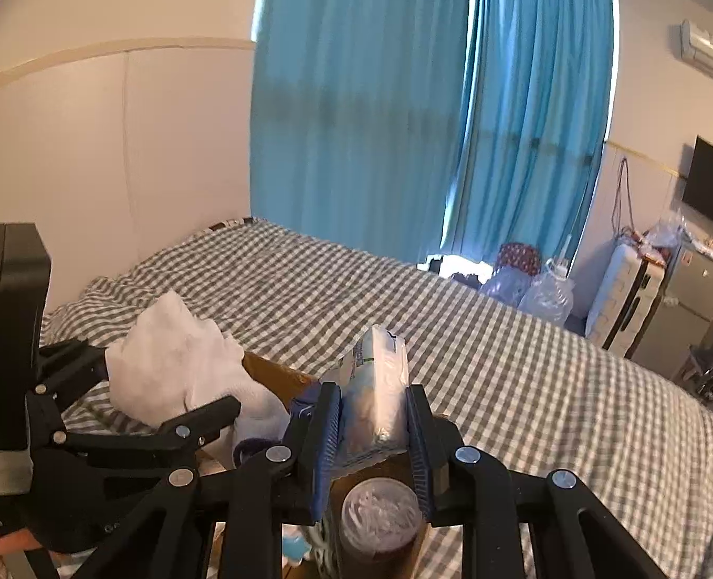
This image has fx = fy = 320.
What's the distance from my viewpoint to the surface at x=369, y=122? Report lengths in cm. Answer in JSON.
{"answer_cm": 112.3}
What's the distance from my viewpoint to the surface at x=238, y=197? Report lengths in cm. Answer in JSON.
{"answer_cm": 74.9}
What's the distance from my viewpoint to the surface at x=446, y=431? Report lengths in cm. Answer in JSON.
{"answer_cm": 8.2}
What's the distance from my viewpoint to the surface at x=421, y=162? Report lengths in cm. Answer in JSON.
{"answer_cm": 154.8}
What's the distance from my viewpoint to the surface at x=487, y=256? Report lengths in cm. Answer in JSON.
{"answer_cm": 208.3}
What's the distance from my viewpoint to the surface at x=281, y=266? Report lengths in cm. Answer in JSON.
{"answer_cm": 61.6}
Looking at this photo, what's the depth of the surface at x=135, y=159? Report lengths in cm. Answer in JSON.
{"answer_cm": 49.1}
